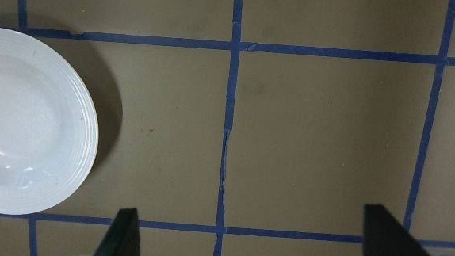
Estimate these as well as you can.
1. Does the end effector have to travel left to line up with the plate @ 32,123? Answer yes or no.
yes
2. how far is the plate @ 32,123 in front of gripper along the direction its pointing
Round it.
roughly 0.29 m
